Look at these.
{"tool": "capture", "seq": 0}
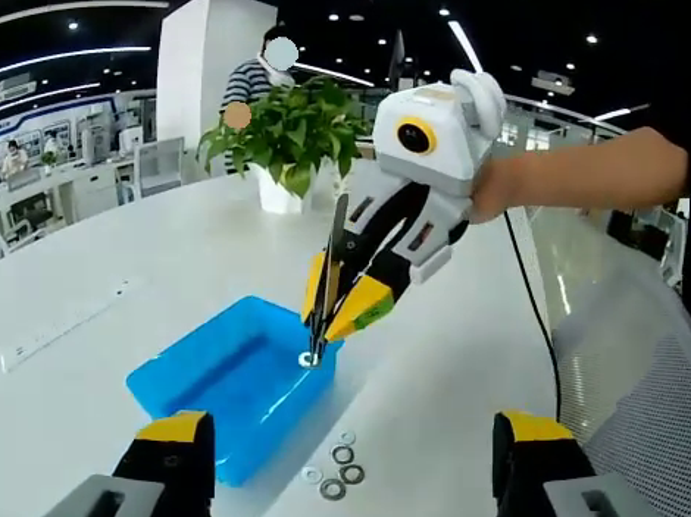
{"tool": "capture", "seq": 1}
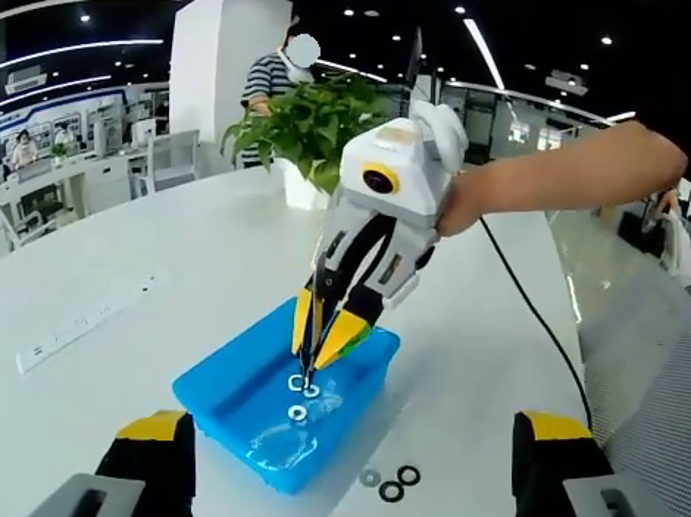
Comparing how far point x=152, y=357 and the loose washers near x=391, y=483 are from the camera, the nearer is the loose washers near x=391, y=483.
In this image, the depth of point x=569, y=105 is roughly 426.7 centimetres.
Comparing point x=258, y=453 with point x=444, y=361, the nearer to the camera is point x=258, y=453.
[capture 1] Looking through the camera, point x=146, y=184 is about 217.1 centimetres away.
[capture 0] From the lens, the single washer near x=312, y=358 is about 19.9 centimetres away.
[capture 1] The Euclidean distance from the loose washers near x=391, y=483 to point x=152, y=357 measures 27.5 centimetres.
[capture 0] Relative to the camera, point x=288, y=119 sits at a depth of 60.3 centimetres.
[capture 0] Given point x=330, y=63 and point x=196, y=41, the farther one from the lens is point x=330, y=63.
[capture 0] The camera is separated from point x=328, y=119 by 64.7 centimetres.
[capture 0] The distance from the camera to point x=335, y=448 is 21.6 centimetres.
